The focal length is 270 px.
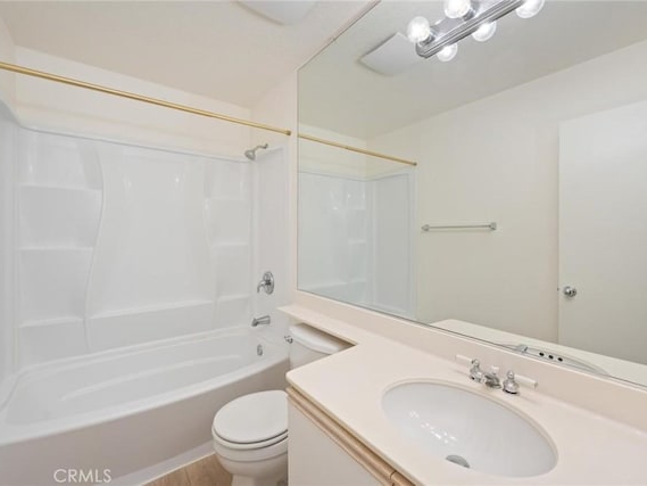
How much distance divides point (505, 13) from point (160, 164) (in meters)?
2.13

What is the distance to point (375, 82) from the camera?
1.42 metres

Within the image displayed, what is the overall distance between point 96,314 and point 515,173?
243 cm

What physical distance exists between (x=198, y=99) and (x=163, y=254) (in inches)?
50.0

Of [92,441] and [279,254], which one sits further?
[279,254]

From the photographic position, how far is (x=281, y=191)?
6.48 feet

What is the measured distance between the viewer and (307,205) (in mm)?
1802

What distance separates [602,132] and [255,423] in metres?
1.60

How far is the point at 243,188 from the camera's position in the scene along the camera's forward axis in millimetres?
2332

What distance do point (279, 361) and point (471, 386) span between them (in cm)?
117

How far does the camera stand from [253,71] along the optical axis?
1.82 m

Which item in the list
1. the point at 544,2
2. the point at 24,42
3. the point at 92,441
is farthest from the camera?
the point at 24,42

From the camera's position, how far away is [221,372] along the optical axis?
2.06m

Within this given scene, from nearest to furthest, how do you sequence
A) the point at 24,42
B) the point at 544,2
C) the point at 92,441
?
the point at 544,2 < the point at 92,441 < the point at 24,42

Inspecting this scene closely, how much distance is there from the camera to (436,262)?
1154 millimetres

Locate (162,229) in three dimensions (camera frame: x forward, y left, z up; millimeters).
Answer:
(1999, 1215, 100)

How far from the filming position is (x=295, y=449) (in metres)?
0.82

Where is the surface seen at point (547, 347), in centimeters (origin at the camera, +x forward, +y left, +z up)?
(81, -67, -31)

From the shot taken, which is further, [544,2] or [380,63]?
[380,63]

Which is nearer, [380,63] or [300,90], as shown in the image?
[380,63]

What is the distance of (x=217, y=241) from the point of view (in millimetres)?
2235

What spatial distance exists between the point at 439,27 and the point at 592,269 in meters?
1.03

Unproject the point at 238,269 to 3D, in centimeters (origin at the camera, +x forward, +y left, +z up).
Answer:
(231, 74, -23)
